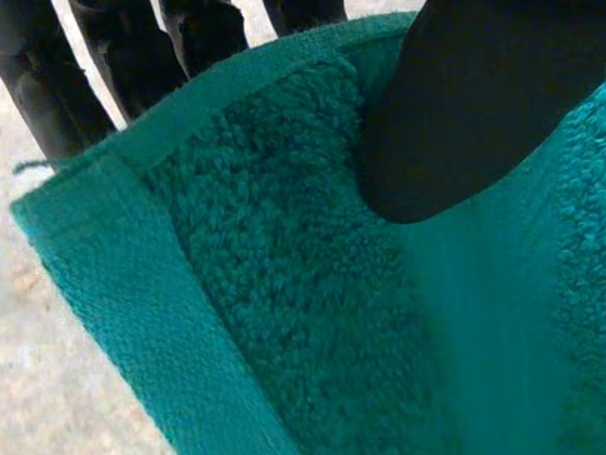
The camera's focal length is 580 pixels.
Input: distance pixel 48,323 and pixel 6,409
1. 2 inches
2. 4 inches
Output: 2. 4 inches
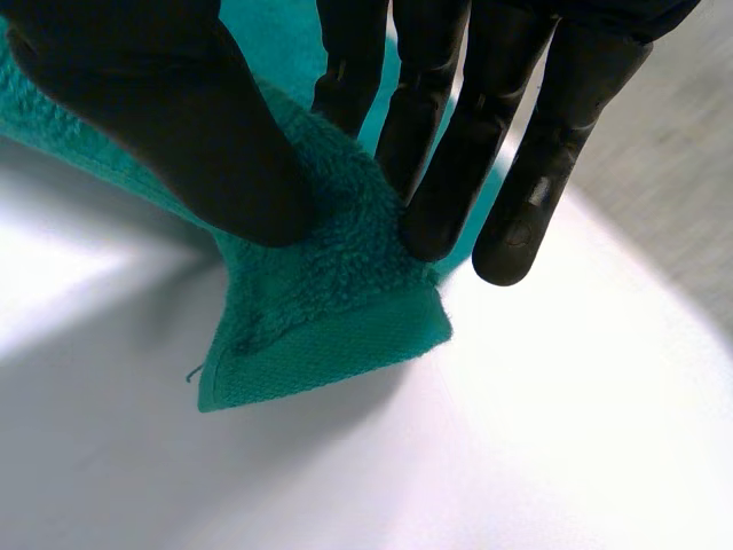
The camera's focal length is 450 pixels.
Input: distance pixel 617,142 and pixel 664,269
1. 2 inches
2. 6 inches
3. 3 inches
4. 12 inches
Output: 2. 6 inches
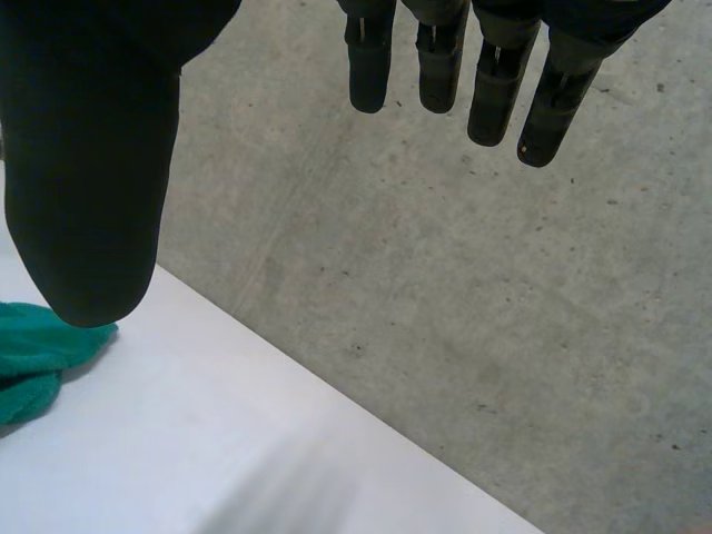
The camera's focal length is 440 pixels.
Input: distance pixel 542,270 and pixel 191,476
1. 20 inches
2. 35 inches
Output: 1. 20 inches
